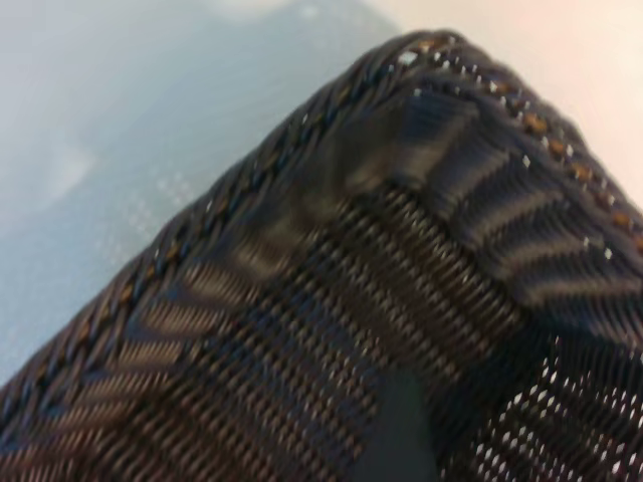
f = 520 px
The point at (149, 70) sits 29 cm from the camera.
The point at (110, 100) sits 29 cm from the camera.
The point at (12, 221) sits 29 cm from the camera.
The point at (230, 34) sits 29 cm from the camera.
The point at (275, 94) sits 29 cm from the camera.
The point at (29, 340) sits 30 cm from the camera.
